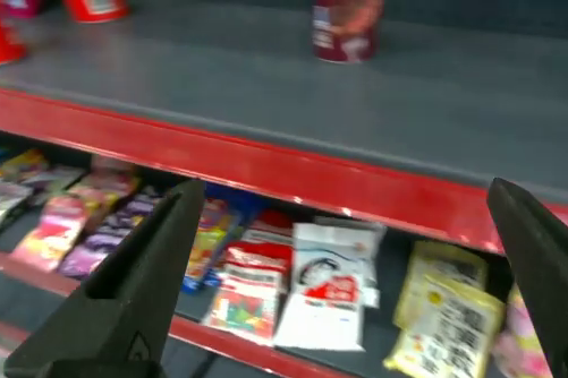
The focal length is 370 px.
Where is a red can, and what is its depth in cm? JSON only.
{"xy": [345, 17], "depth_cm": 34.5}
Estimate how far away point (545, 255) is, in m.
0.09
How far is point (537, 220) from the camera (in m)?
0.10
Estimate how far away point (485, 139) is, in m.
0.28
